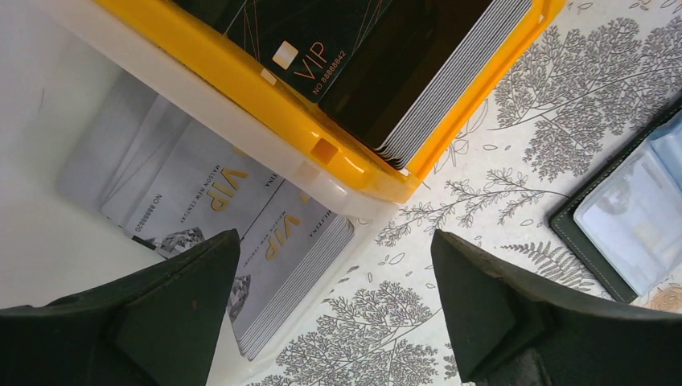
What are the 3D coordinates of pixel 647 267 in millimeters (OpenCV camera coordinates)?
(210, 49, 235)

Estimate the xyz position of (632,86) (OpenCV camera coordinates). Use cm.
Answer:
(17.2, -6.5, 20.2)

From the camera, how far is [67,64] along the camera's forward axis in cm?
16.5

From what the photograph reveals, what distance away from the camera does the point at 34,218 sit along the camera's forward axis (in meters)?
0.185

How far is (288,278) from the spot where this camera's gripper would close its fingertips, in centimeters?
3.1

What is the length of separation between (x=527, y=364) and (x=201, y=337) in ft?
0.299

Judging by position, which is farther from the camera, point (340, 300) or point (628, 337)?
point (340, 300)

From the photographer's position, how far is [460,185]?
0.209 metres

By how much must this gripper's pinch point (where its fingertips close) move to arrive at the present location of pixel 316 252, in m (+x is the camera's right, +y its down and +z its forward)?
(-0.010, 0.006, 0.006)

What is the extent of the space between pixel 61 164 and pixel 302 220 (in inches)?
5.20

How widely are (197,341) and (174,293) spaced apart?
24 millimetres

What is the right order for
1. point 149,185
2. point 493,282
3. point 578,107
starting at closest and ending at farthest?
point 493,282, point 149,185, point 578,107

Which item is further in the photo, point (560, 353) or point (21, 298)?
point (21, 298)

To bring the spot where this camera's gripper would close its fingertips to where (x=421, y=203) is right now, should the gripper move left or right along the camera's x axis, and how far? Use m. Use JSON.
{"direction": "right", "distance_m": 0.050}

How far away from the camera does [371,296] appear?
0.739ft

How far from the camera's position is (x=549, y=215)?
0.731 feet

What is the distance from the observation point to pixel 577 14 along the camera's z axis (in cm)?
18.6

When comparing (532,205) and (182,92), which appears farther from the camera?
(532,205)

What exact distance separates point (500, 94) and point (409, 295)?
136 mm

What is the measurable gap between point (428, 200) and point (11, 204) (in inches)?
9.02

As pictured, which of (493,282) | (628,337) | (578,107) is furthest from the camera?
(578,107)

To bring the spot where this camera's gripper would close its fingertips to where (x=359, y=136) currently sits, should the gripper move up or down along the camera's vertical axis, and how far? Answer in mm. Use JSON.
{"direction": "up", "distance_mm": 44}

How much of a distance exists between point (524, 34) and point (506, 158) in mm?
77

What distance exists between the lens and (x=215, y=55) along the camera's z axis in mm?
100

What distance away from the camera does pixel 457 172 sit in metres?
0.206

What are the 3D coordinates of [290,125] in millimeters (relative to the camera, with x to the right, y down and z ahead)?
(-16, -22, 108)

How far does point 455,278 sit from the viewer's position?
0.399 feet
